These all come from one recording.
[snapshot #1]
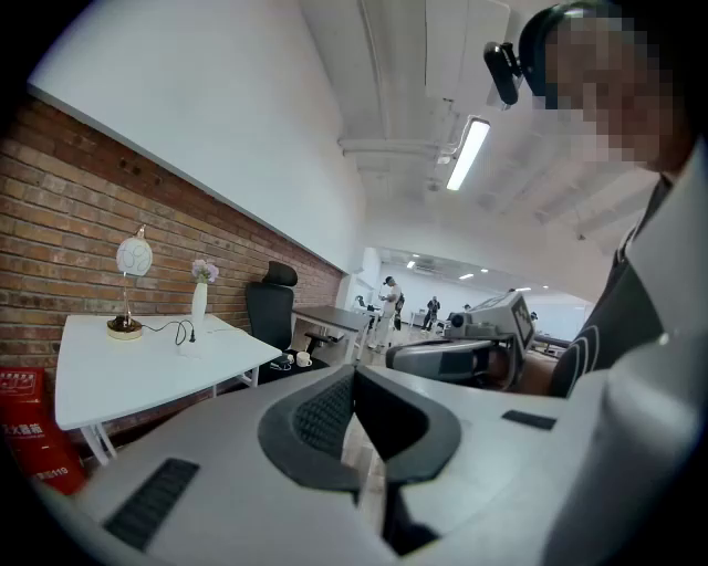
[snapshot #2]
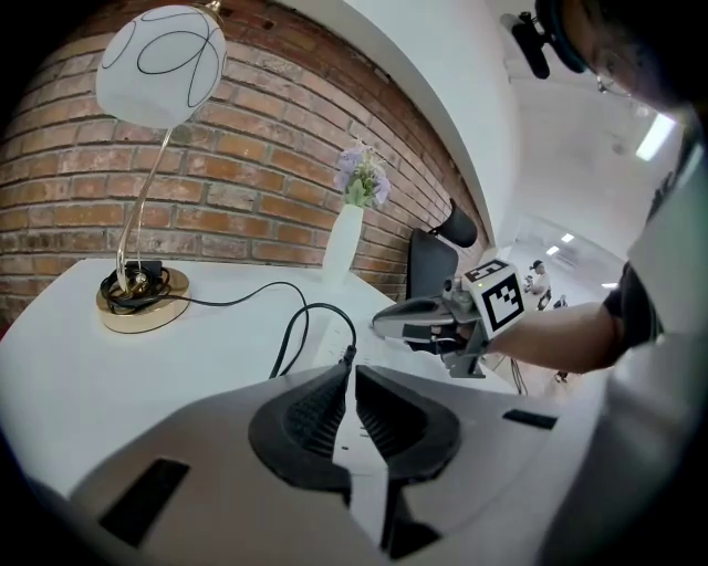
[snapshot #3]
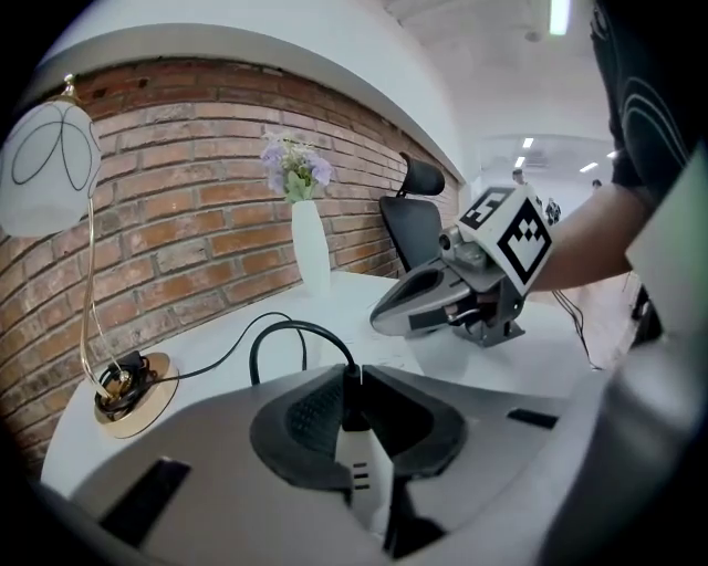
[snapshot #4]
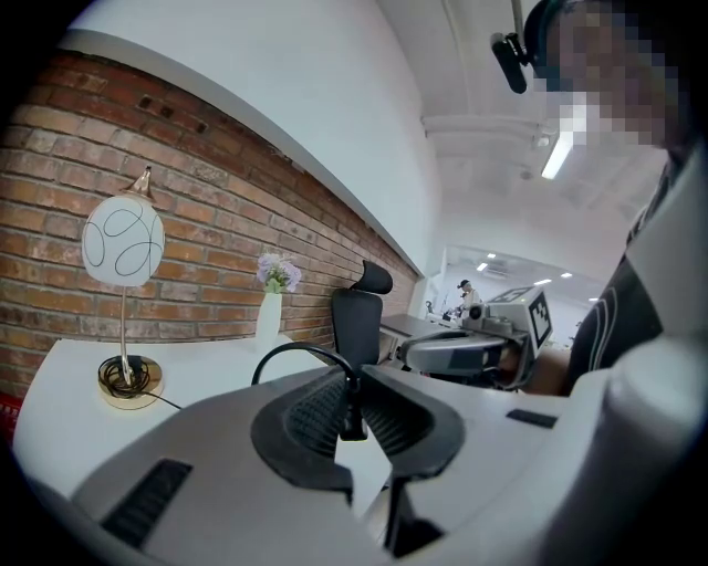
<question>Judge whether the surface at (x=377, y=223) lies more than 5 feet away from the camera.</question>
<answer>no</answer>
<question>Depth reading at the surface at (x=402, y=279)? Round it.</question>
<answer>Maybe 7 feet.</answer>
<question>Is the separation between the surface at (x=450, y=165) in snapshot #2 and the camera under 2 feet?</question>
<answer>no</answer>
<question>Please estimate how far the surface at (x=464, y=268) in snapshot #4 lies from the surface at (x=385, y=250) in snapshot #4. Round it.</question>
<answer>Approximately 15 feet.</answer>
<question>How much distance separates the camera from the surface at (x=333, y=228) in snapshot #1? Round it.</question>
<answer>Looks like 7 feet.</answer>
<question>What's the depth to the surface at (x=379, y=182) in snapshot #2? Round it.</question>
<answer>Approximately 1 foot.</answer>
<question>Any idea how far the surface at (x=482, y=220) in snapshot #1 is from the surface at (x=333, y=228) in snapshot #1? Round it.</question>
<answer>It comes to 9 feet.</answer>
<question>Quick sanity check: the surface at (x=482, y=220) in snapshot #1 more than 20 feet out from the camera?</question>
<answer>no</answer>
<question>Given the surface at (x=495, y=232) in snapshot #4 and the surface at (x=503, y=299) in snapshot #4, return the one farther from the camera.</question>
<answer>Probably the surface at (x=495, y=232) in snapshot #4.</answer>
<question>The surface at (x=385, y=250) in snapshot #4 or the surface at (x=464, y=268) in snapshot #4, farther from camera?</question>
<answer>My answer is the surface at (x=464, y=268) in snapshot #4.</answer>
